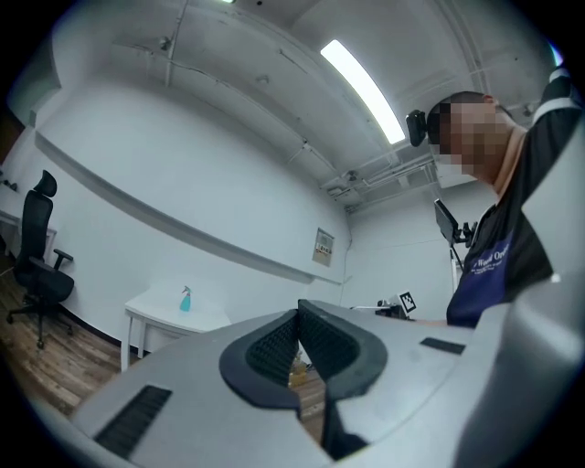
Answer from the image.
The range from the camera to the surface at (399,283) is 1697 millimeters.
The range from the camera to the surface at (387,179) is 2078 millimeters.
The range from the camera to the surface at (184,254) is 1197 millimeters.
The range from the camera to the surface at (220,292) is 1349 millimeters.
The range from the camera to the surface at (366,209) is 2780 millimeters.
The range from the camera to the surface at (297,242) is 1955 millimeters.
